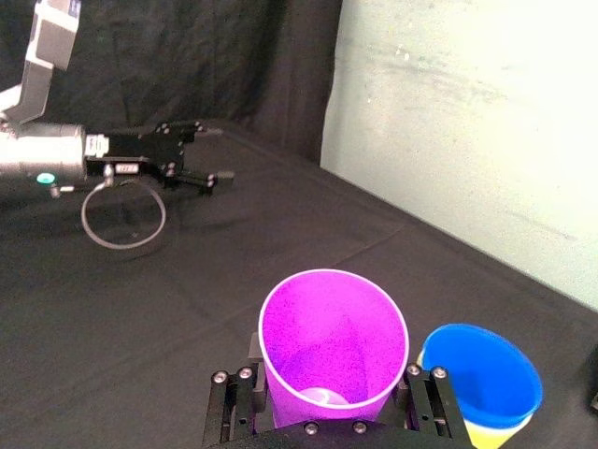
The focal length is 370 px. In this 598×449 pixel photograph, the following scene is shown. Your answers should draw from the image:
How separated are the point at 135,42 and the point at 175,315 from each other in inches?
23.95

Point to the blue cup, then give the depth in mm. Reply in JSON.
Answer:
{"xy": [481, 387], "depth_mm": 242}

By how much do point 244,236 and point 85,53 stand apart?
515mm

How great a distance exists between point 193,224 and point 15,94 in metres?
0.228

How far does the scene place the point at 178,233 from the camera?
0.466 metres

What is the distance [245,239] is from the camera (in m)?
0.467

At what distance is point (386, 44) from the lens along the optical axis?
811 mm

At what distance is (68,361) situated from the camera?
0.969ft

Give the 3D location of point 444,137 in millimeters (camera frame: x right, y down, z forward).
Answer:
(295, -194, 764)

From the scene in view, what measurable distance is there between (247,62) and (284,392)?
84.3cm

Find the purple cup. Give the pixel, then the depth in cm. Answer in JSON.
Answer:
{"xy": [332, 341], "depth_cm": 18.5}

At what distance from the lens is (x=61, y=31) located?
0.915ft

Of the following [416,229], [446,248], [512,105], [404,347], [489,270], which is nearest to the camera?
[404,347]

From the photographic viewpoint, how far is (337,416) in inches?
5.11

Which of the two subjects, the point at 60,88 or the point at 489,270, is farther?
the point at 60,88

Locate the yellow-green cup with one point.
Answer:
[481,436]

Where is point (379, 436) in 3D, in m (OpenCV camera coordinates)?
(0.024, 0.065, 0.115)

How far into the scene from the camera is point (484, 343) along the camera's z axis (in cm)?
23.3

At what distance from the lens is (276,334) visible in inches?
6.87

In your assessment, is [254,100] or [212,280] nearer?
[212,280]
